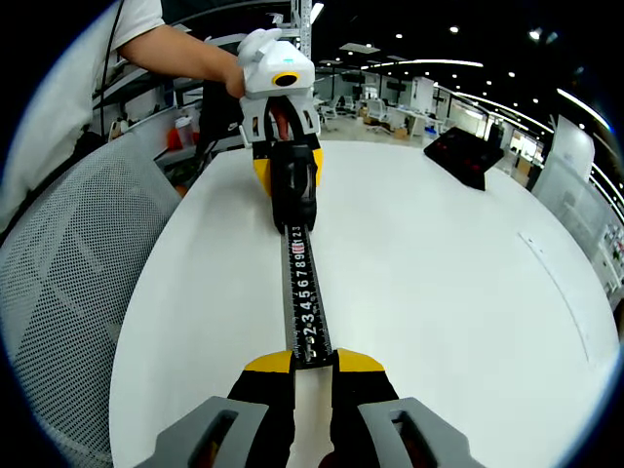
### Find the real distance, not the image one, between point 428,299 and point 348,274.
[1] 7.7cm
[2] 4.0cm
1

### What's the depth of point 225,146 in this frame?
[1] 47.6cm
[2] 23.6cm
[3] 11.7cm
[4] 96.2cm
4

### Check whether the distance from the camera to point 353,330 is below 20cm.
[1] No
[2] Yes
2

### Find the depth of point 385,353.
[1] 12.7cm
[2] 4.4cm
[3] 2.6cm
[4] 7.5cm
1

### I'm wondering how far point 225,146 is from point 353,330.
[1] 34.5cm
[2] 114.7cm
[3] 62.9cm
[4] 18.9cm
2

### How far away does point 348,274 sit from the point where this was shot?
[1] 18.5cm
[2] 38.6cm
1

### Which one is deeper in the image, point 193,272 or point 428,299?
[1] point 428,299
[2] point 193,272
2

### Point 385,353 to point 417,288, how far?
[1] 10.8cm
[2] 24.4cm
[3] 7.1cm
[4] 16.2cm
3

